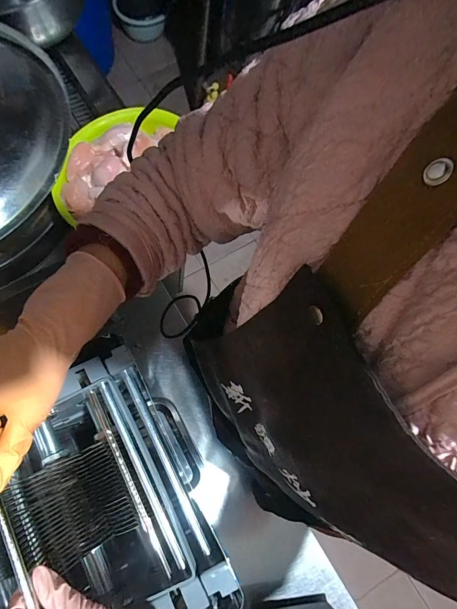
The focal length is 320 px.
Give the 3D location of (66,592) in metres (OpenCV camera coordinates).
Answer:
(-0.119, 0.213, 0.184)

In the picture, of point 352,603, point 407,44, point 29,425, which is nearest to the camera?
point 407,44

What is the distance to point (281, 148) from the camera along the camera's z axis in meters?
0.249

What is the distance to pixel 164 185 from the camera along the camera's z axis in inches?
12.50

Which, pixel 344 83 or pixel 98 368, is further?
pixel 98 368

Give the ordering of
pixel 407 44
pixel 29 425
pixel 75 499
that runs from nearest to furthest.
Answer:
pixel 407 44 → pixel 29 425 → pixel 75 499

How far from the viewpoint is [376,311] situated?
0.178m

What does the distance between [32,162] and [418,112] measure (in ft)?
2.138

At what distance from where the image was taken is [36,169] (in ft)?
1.948

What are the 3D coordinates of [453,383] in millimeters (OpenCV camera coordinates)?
(87, 34, 142)

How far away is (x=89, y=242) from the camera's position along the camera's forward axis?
11.22 inches

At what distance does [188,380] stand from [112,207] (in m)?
0.391

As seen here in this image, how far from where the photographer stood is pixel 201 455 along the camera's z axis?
555mm

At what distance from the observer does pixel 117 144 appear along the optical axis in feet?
2.206

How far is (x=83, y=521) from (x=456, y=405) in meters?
0.328

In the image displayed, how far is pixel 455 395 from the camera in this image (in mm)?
141

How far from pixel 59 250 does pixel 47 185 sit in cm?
17.2

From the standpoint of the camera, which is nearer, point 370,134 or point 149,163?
point 370,134

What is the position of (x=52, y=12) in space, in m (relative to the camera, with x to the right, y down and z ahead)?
(-0.447, -0.697, 0.831)

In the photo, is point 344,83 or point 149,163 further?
point 149,163

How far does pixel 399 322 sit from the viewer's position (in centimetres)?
16.9

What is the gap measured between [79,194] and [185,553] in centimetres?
61.9

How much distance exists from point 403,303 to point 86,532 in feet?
1.105
